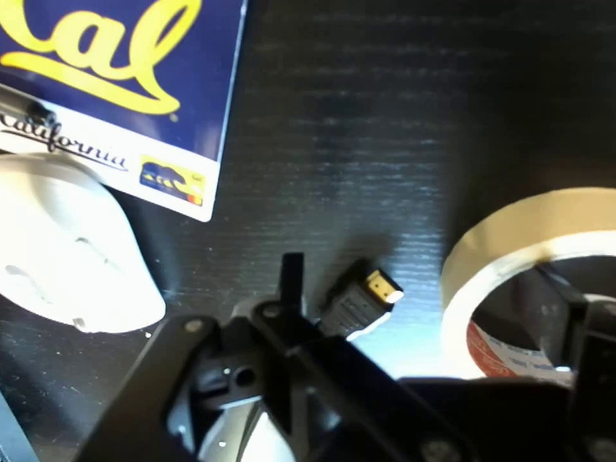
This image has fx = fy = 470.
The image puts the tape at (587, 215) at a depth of 148 millimeters.
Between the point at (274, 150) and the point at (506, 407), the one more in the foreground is the point at (506, 407).
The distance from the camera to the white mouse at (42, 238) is 179 millimeters.
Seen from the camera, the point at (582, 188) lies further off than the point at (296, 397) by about 60 millimeters.
